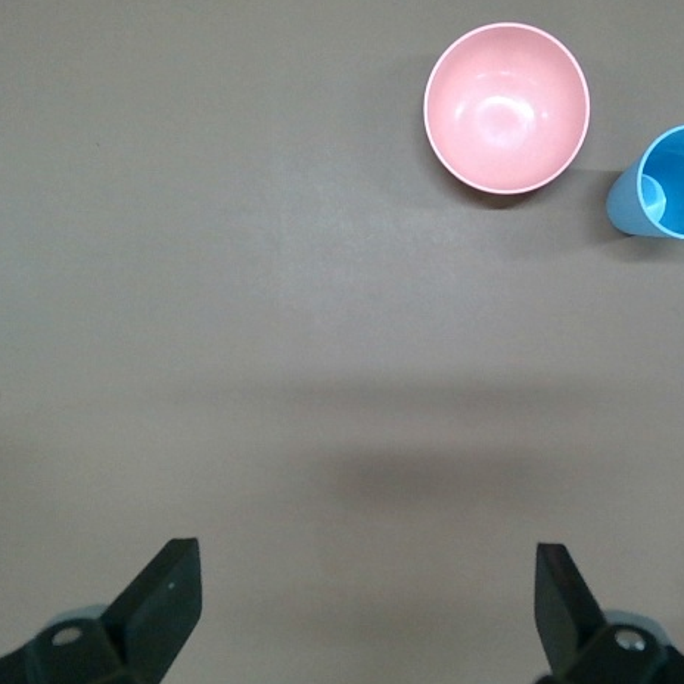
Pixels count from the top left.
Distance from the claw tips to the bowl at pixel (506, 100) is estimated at 44.2 cm.
